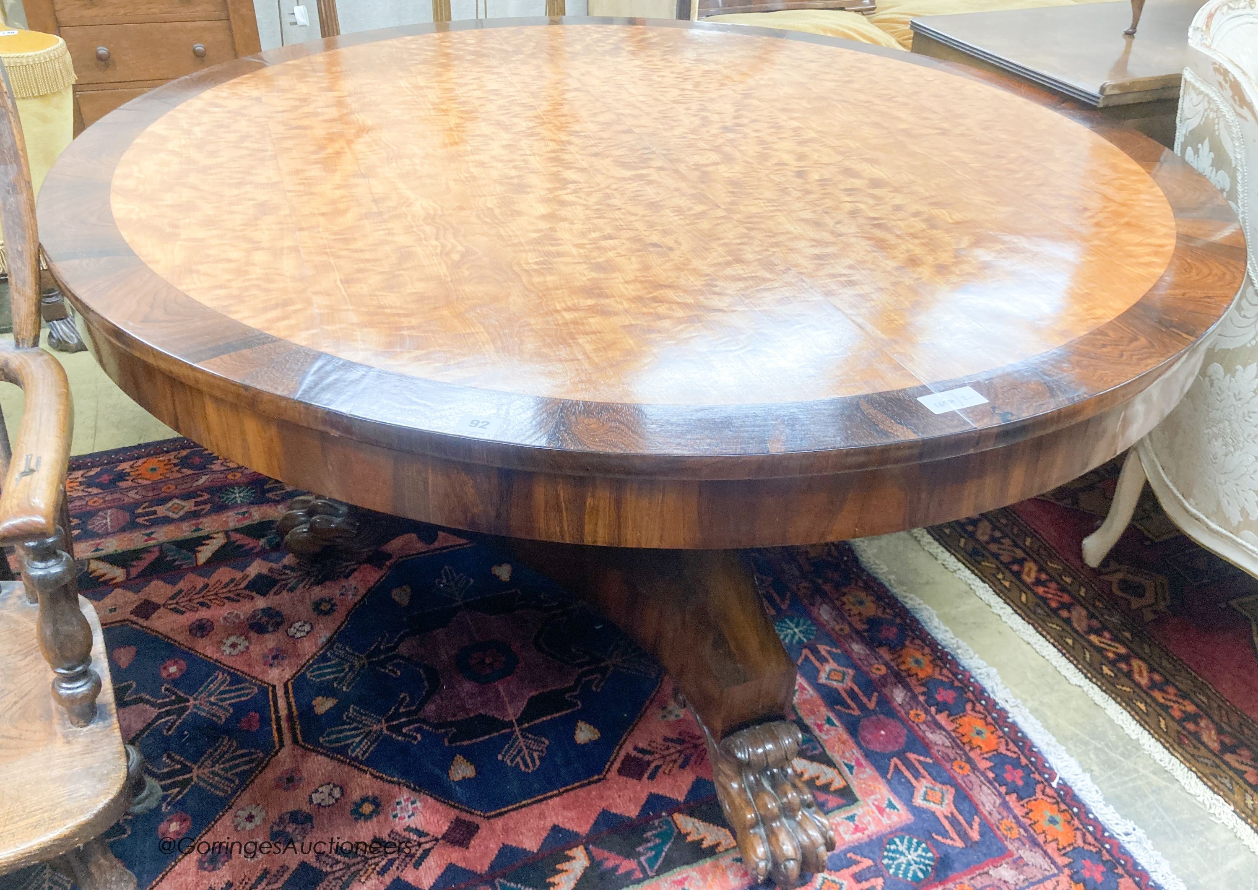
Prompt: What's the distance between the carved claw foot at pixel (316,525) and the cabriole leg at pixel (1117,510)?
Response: About 1.21 meters

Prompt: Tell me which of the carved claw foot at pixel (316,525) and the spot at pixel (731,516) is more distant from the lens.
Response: The carved claw foot at pixel (316,525)

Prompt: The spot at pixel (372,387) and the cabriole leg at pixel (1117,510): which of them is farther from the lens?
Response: The cabriole leg at pixel (1117,510)

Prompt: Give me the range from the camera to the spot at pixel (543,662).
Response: About 1.89 meters

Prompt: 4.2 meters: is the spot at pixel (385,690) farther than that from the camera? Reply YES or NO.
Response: NO

